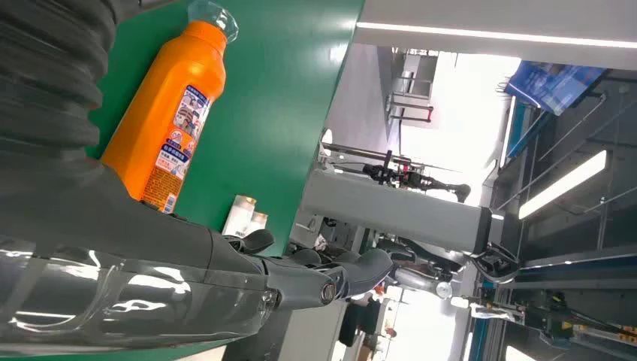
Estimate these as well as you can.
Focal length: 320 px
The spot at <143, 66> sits 38 centimeters from the camera.
